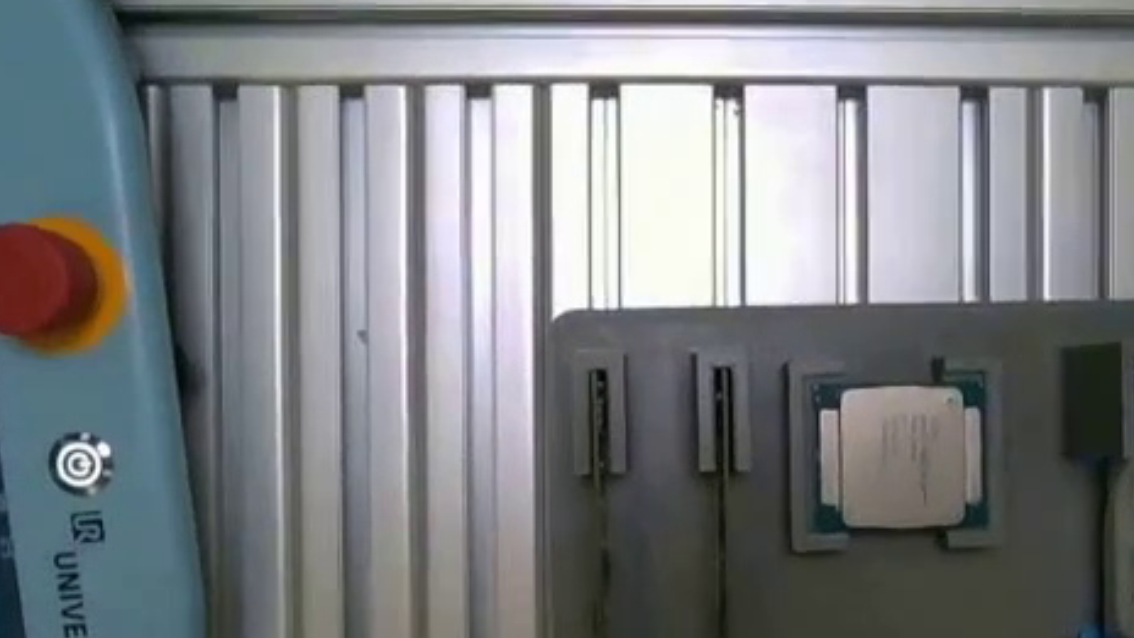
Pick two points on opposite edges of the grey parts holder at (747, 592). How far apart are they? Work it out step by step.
True size ~ 17.3 cm
Edge pixels: (551, 595), (1099, 587)
Size in the image = sqrt((1099 - 551)**2 + (595 - 587)**2) = 548 px
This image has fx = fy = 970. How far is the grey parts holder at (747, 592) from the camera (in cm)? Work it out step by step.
Distance = focal length * true size / size in the image = 970 * 17.3 / 548 = 30.6 cm
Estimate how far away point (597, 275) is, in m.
0.309
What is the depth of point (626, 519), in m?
0.300
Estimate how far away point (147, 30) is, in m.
0.307
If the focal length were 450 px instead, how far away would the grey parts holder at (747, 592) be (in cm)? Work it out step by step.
Distance = focal length * true size / size in the image = 450 * 17.3 / 548 = 14.2 cm
